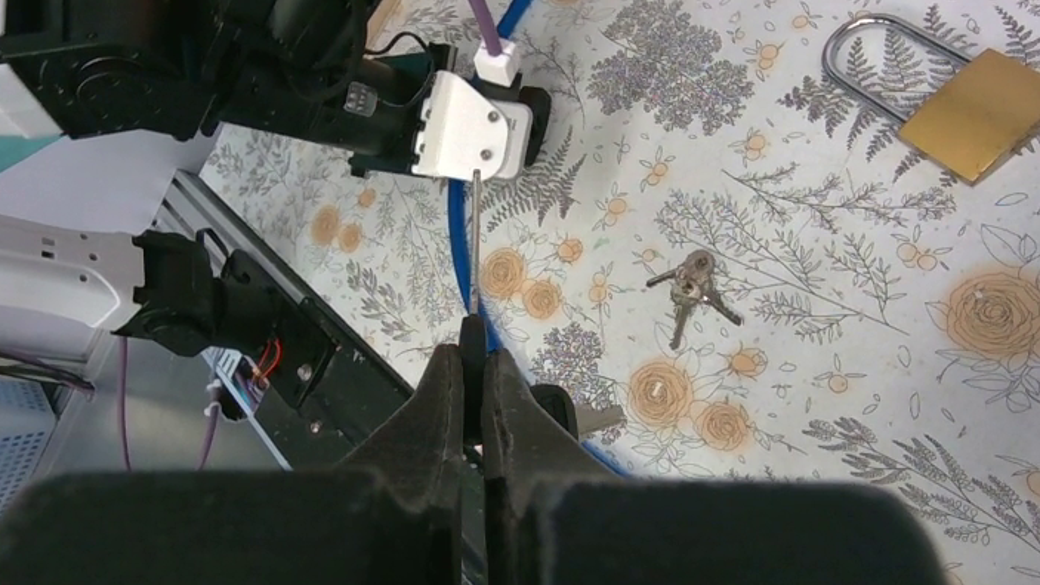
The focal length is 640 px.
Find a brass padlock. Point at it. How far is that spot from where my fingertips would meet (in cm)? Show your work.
Where the fingertips would meet: pixel (477, 358), depth ≈ 14.9 cm
Brass padlock: pixel (999, 101), depth ≈ 30.8 cm
Ahead = object depth − fingertip depth = 30.8 − 14.9 = 15.9 cm
Right of the fingertips ≈ 25.3 cm
Down from the fingertips ≈ -10.5 cm
Total distance = √(ahead² + right² + down²) = √(15.9² + 25.3² + (-10.5)²) = 31.7 cm
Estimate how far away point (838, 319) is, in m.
0.341
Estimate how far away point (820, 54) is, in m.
0.378
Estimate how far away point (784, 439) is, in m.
0.343
